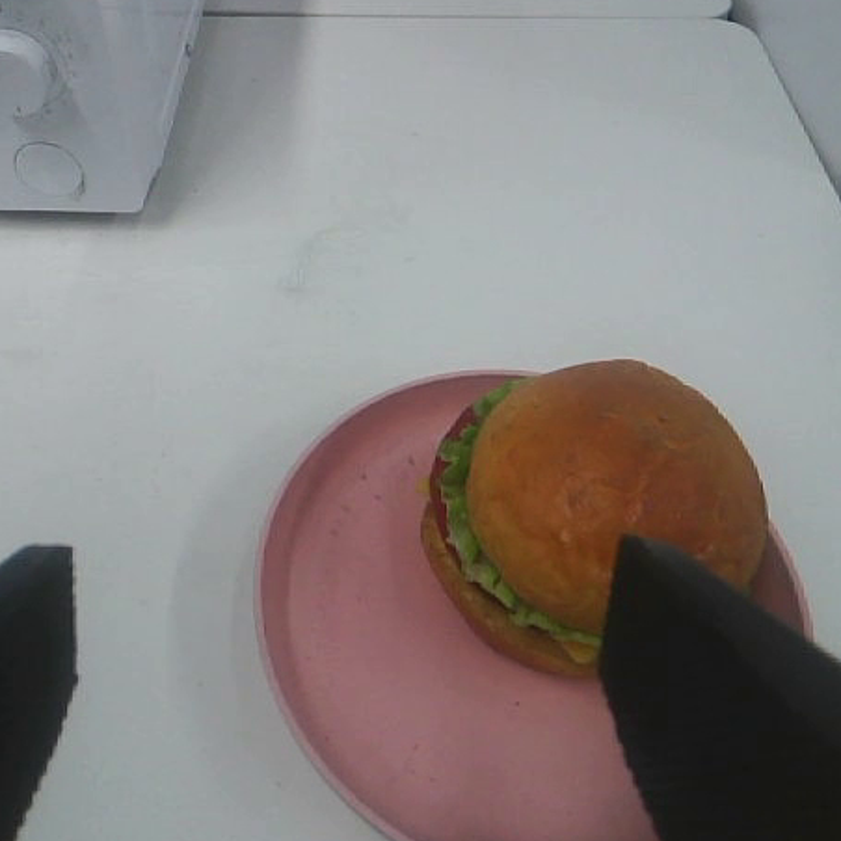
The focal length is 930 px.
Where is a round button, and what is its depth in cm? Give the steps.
Pixel: (49, 170)
Endpoints: (15, 170), (82, 170)
Size in pixels = 82 - 15 = 67 px
True size ~ 3.6 cm
Distance = focal length * true size / size in pixels = 930 * 3.6 / 67 = 50.0 cm
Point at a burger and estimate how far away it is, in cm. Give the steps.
Pixel: (574, 458)
Endpoints: (444, 587), (731, 426)
Size in pixels = sqrt((731 - 444)**2 + (587 - 426)**2) = 329 px
True size ~ 11.9 cm
Distance = focal length * true size / size in pixels = 930 * 11.9 / 329 = 33.6 cm
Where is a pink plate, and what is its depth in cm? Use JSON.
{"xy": [462, 748], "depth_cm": 34.5}
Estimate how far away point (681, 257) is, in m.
0.52
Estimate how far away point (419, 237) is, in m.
0.53
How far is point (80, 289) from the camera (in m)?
0.51
